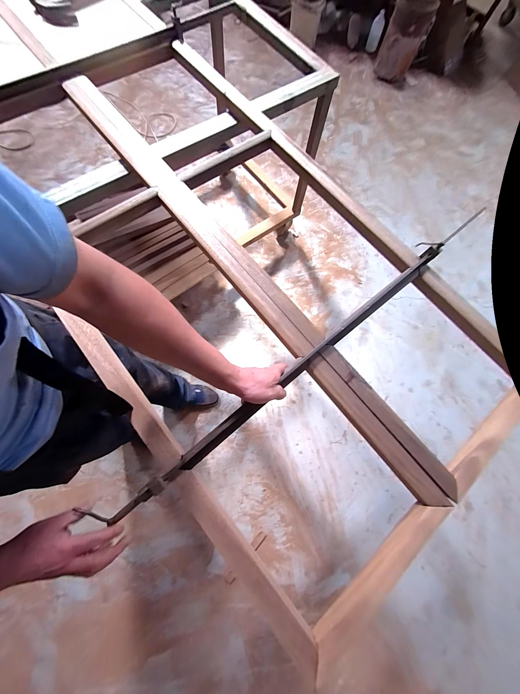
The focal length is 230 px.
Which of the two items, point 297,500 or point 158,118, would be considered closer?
point 297,500

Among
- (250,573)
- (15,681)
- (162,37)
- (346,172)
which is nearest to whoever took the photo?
(250,573)

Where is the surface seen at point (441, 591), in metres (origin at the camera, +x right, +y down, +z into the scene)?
(0.741, 0.997, 0.948)

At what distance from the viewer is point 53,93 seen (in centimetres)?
62.6

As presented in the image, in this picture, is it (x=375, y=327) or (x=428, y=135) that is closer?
(x=375, y=327)

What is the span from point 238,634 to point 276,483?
1.844 ft

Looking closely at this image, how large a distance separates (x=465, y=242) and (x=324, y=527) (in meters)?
1.78

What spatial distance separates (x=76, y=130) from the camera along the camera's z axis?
4.916ft

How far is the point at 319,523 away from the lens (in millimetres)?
1026

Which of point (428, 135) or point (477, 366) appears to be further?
point (428, 135)

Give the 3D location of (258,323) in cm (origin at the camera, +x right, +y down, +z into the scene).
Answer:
(-1.1, -12.8, 128.7)

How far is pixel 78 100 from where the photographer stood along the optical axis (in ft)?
1.92

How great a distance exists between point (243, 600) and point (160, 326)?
123.0 cm

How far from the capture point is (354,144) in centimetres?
165.9

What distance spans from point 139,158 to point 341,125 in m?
1.80

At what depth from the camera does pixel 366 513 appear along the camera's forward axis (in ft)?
3.44

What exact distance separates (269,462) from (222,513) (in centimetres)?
76.0

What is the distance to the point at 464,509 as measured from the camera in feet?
3.36

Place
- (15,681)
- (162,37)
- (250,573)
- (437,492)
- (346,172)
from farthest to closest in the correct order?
(346,172) → (15,681) → (162,37) → (437,492) → (250,573)

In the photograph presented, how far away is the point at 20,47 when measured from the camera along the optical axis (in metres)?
0.64

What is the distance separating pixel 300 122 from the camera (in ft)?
5.72

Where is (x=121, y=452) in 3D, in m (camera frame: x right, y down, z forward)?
(-0.635, 0.481, 1.063)

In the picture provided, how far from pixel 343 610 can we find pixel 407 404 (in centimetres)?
104.7
